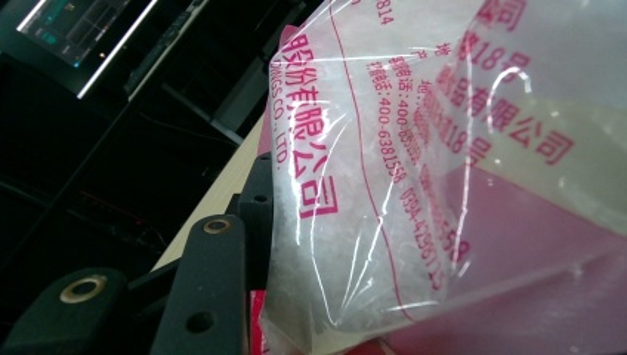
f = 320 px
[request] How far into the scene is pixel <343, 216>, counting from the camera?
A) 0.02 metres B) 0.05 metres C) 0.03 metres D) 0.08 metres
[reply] D
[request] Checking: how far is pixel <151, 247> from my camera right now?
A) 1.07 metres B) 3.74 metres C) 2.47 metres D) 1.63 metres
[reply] D
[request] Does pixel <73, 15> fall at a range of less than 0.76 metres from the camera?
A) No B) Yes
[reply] A
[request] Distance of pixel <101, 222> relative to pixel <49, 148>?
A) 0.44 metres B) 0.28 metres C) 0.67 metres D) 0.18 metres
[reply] A
